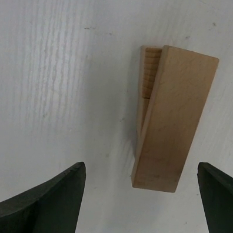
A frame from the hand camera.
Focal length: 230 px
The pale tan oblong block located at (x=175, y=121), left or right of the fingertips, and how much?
1.9 centimetres to the right
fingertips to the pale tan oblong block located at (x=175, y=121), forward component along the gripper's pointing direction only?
1.0 centimetres
